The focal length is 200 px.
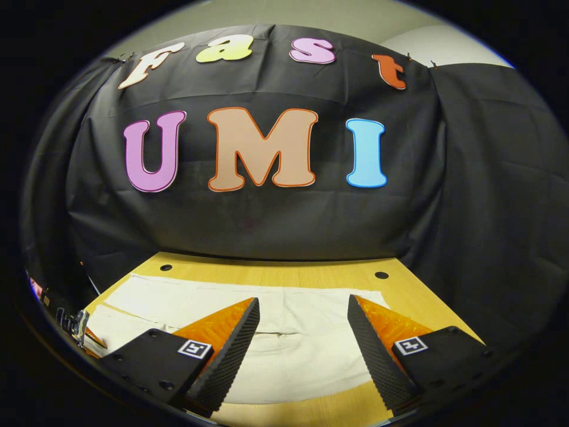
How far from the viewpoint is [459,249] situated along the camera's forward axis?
0.550 m

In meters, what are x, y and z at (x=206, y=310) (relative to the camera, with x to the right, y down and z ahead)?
(-0.196, 0.262, 0.378)

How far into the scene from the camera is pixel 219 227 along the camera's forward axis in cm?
57.8

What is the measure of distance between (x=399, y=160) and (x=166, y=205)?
32.30 inches

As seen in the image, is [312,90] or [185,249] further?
[185,249]

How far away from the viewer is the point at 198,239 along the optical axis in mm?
588

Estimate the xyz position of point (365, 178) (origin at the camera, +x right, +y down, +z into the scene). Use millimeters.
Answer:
(262, -133, 571)

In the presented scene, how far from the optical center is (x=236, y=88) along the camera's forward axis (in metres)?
0.461

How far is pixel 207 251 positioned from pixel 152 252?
10.31 inches

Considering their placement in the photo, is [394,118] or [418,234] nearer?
[394,118]

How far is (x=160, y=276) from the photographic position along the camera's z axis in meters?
0.489

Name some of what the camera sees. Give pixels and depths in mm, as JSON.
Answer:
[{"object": "table", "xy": [277, 274], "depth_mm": 589}, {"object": "trousers", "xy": [301, 355], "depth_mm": 264}]

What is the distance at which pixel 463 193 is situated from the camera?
522mm

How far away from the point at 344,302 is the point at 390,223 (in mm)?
386

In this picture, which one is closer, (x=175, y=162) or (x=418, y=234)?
(x=175, y=162)

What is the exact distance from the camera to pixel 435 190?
0.610 meters

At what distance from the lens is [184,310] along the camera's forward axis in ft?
1.187

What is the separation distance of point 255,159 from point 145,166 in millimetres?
372
